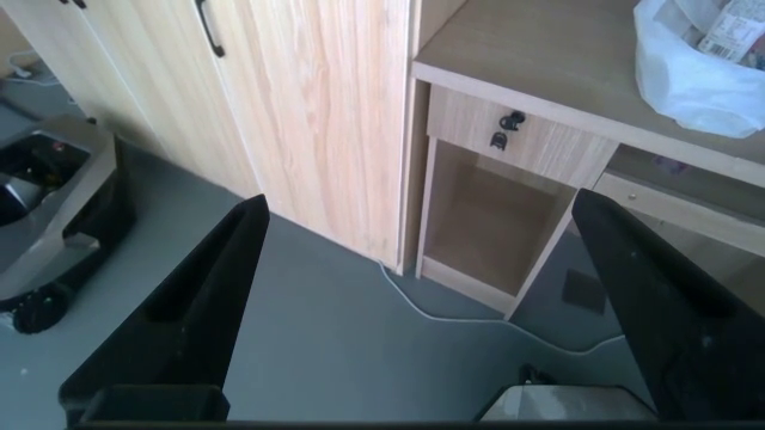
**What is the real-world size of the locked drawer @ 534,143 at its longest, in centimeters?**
28.6 centimetres

